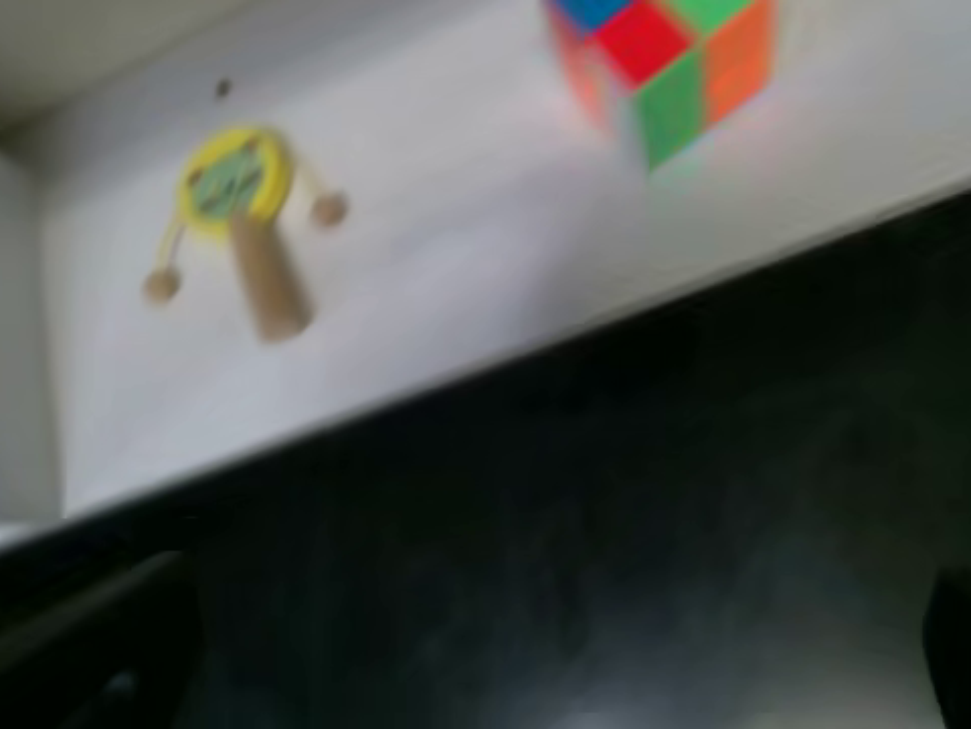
Checking: how far is the multicoloured cube from my camera right now, in mm? Roughly is fine.
Answer:
approx. 228 millimeters
lateral offset of the multicoloured cube from the gripper fingers, in mm? Roughly is fine.
Answer:
38 millimeters to the right
Quick sanity check: is the wooden handle closer than 400 millimeters to the end effector tips? True or false?
Answer:
true
